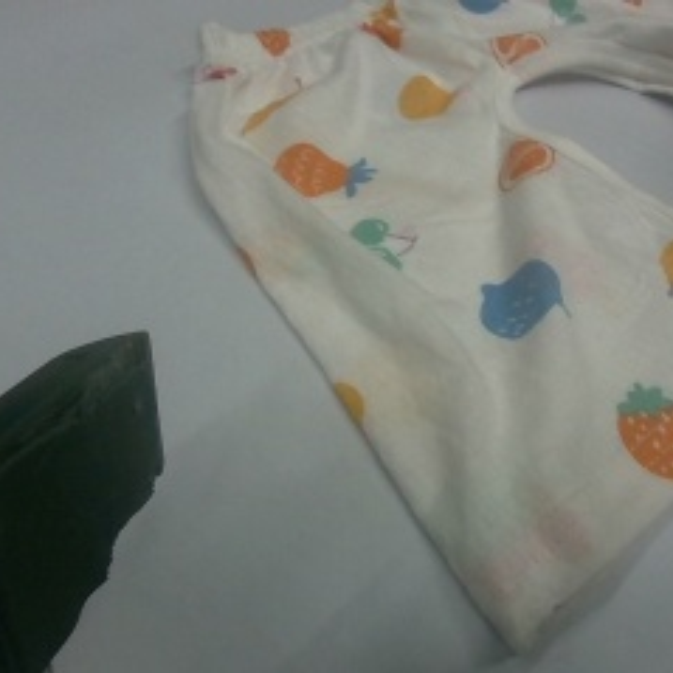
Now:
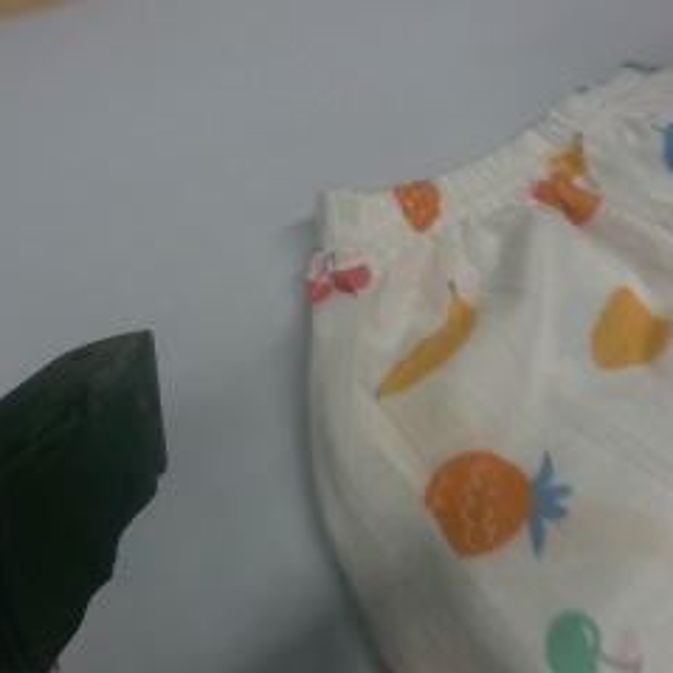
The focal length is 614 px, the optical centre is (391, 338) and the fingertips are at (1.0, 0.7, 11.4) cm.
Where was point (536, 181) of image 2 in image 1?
[360, 24]
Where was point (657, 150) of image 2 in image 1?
out of view
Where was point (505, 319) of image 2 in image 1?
[333, 92]
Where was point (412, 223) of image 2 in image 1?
[269, 51]
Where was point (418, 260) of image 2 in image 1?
[273, 72]
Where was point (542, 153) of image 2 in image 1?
[365, 10]
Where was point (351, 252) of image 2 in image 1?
[223, 62]
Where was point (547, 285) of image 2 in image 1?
[365, 74]
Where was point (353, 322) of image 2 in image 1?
[222, 94]
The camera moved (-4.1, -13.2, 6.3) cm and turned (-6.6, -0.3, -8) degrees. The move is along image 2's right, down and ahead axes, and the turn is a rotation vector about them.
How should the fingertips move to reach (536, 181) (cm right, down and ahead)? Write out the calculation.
In image 1: (360, 24)
Lens distortion: small
Without the rotation = (360, 24) rotated by (6.6, 0.3, 8) degrees = (413, -72)
Parallax in y = -72 - 181 = -253 px
Pixels from centre = -72 - 338 = -410 px
Depth = (focal length × move down - pixels from centre × move ahead) / parallax = (614 × (-13.2) - (-410) × 6.3) / (-253) = (-8104.8 - (-2583)) / (-253) = -5521.8 / (-253) = 21.8 cm
Right of the camera = (x - centre x) × depth / focal length = (536 - 391) × 21.8 / 614 = 5.1 cm
Down from the camera = (y - centre y) × depth / focal length = (181 - 338) × 21.8 / 614 = -5.6 cm
From the fingertips = (right, down, depth) - fingertips = (5.1, -5.6, 21.8) - (1.0, 0.7, 11.4) = (4.1, -6.3, 10.4) cm
Between the fingers? no
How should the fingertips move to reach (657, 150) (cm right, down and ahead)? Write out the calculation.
In image 1: out of view, so can't triangulate
Depth by eye ≈ 22.5 cm
Right of the camera = (x - centre x) × depth / focal length = (657 - 391) × 22.5 / 614 = 9.7 cm
Down from the camera = (y - centre y) × depth / focal length = (150 - 338) × 22.5 / 614 = -6.9 cm
From the fingertips = (right, down, depth) - fingertips = (9.7, -6.9, 22.5) - (1.0, 0.7, 11.4) = (8.7, -7.6, 11.1) cm
Between the fingers? no
